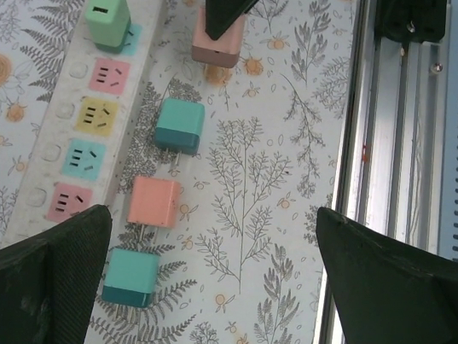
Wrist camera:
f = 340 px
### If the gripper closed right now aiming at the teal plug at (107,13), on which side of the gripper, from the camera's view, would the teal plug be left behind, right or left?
left

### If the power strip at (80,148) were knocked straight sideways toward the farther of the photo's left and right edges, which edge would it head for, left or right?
right

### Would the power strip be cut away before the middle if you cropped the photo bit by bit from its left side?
yes

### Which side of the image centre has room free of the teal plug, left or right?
right

